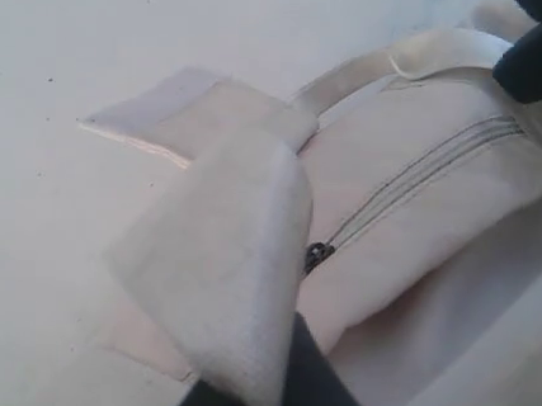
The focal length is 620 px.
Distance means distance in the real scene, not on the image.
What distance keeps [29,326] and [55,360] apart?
0.073ft

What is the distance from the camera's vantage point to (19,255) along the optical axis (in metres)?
0.323

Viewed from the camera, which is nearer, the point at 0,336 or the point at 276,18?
the point at 0,336

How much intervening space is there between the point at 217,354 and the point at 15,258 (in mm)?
257

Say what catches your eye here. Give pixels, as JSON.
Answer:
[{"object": "strap", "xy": [222, 258]}]

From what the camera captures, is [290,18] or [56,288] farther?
[290,18]

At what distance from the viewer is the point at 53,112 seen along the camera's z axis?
362 millimetres

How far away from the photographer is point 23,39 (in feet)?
1.261

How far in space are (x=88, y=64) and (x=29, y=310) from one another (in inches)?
6.11

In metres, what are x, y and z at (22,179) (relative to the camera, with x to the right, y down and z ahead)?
(-0.136, -0.013, 0.340)

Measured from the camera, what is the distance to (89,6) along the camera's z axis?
15.75 inches

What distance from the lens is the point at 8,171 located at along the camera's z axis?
34.2cm

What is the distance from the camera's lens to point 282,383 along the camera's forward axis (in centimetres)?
9.0

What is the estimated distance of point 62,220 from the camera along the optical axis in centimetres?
32.9

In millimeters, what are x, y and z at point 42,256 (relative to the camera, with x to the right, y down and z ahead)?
(-118, 28, 322)

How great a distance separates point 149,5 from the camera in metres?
0.405
